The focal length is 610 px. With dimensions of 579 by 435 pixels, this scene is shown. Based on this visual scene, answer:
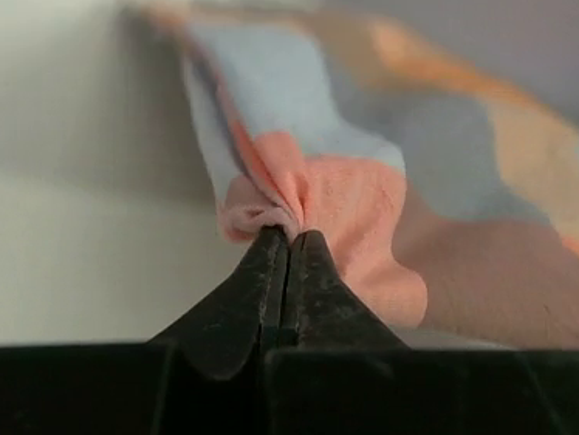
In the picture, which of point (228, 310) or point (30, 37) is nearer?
point (228, 310)

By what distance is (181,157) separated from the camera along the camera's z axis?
1.357 feet

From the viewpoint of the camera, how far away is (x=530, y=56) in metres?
0.633

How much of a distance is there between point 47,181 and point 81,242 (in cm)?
4.0

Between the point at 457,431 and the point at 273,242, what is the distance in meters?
0.102

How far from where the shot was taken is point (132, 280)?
1.214ft

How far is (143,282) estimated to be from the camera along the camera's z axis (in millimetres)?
374

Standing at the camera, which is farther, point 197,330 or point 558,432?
point 197,330

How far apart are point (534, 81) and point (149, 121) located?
48.2 cm

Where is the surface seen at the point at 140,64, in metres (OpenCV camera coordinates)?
(-0.102, -0.105, 0.413)

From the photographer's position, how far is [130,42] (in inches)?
16.29

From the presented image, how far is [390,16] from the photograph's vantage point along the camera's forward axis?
1.864 ft

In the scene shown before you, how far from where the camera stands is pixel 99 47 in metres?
0.398

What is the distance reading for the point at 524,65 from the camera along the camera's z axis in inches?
25.64

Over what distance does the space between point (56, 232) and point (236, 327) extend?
29.0cm

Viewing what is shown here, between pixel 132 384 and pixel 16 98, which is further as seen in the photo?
pixel 16 98

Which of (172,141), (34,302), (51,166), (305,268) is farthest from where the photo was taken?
(172,141)

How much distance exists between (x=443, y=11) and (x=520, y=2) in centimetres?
7.2

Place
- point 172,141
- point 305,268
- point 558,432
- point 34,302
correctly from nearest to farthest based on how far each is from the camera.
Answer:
point 558,432 < point 305,268 < point 34,302 < point 172,141

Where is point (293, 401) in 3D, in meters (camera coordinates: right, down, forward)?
(0.000, 0.010, 0.033)

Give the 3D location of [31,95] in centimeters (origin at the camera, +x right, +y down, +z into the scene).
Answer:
(-15.3, -7.3, 36.1)

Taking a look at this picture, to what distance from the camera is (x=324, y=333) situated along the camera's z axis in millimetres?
84
